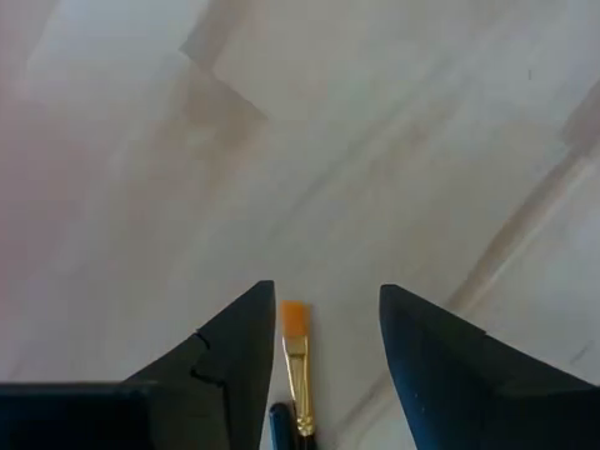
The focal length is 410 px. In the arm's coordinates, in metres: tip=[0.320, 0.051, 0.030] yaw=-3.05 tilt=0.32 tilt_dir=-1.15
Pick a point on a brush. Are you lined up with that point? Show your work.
Brush: pixel (294, 308)
Going straight down, the gripper lands at: (329, 283)
Error right in the picture ≈ -0.012 m
Error up in the picture ≈ -0.009 m
Picture right, in the arm's axes = (cos(yaw), sin(yaw)) = (cos(-3.05), sin(-3.05)) = (-0.996, -0.091)
Picture up, in the arm's axes = (-sin(yaw), cos(yaw)) = (0.091, -0.996)
Move = error right * picture right + error up * picture up = -0.012 * (-0.996, -0.091) + (-0.009) * (0.091, -0.996) = (0.011, 0.010) m
New position = tip + move = (0.320, 0.051) + (0.011, 0.010) = (0.331, 0.061) m
Length of the move = sqrt(0.011^2 + 0.010^2) = 0.015 m
Lined up (within 0.02 m)? 0.015 < 0.02, so yes
